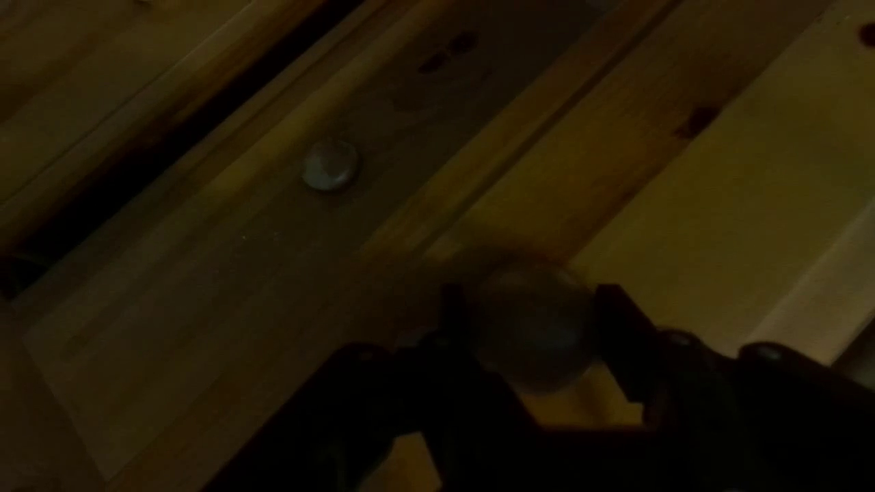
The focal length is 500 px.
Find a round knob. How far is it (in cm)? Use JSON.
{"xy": [536, 334], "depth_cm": 16.9}
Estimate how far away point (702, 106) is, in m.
0.213
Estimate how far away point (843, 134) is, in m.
0.202
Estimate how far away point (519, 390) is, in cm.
17.2
